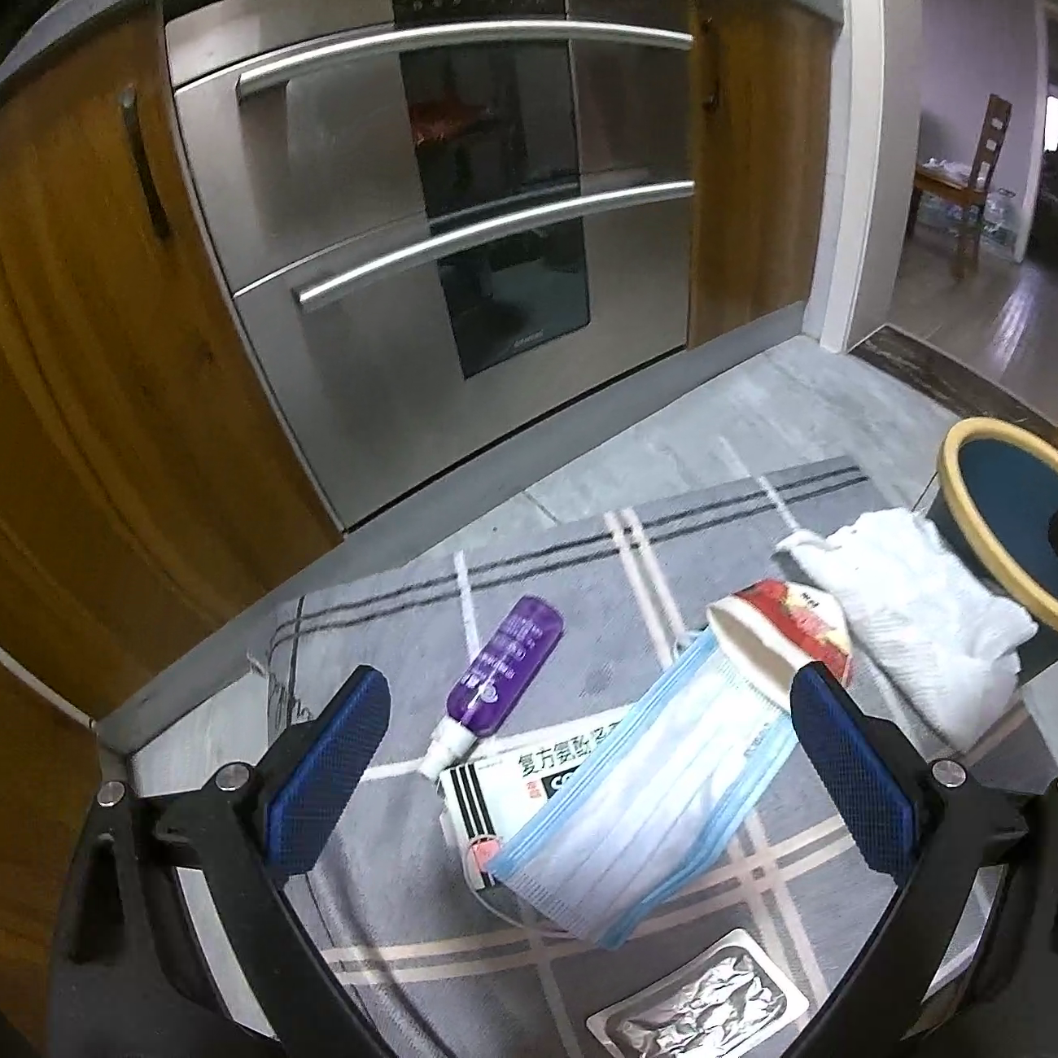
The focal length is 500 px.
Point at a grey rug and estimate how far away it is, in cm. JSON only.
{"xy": [621, 626], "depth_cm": 32.2}
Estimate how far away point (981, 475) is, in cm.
41.7
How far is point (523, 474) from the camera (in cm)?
72.0
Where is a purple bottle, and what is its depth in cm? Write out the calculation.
Location: (494, 681)
Edge pixels: (463, 673), (512, 709)
Apparent span = sqrt((512 - 463)^2 + (709 - 673)^2) = 61 px
Physical span ≈ 3.5 cm
Depth = focal length * physical span / apparent span = 500 * 3.5 / 61 = 28.7 cm
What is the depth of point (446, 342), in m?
0.505
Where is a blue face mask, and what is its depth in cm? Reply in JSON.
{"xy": [648, 813], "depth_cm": 22.0}
